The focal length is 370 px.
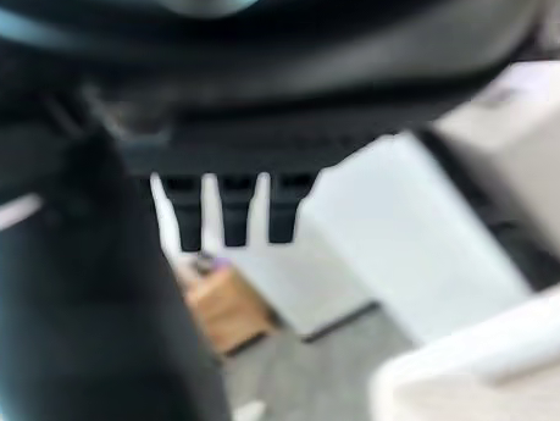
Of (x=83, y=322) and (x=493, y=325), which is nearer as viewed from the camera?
(x=83, y=322)

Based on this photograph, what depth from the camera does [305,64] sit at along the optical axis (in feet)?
0.179

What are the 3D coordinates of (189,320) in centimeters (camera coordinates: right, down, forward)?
(-1.9, 2.4, 7.5)

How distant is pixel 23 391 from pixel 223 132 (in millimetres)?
59

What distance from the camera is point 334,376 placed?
126.5 centimetres

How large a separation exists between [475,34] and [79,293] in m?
0.073

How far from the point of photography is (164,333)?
0.068 m

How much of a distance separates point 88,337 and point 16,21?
1.94 inches

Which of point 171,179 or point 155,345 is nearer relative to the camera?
point 155,345

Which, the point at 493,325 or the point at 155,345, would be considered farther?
the point at 493,325

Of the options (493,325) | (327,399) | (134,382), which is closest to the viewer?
(134,382)

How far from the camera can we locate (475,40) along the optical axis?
58 millimetres

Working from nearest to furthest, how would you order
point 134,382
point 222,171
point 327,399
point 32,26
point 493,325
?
point 32,26 → point 134,382 → point 222,171 → point 493,325 → point 327,399

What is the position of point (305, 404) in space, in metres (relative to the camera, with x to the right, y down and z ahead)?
(0.093, 0.691, 1.266)

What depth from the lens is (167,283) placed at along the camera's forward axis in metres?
0.071

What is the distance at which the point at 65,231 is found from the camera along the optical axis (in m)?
0.058

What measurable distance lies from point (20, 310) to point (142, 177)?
32mm

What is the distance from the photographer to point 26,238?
0.056 m

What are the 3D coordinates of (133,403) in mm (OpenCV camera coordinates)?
(-29, 38, 66)

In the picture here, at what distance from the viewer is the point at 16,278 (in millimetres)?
56

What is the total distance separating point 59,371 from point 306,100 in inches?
2.50

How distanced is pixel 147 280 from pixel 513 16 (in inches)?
2.75

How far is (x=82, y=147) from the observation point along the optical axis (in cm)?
5.8
